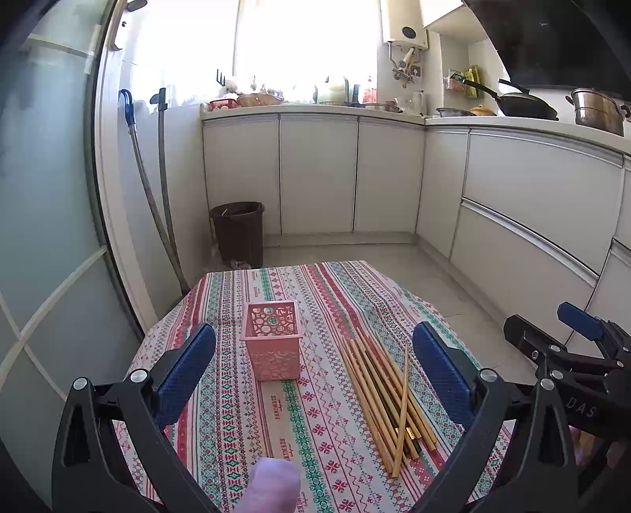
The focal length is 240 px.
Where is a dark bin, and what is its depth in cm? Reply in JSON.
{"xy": [237, 221], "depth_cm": 98.8}
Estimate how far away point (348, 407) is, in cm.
28.9
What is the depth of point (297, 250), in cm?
135.9
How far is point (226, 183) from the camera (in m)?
1.175
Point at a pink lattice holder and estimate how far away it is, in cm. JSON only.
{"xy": [272, 328], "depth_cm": 36.5}
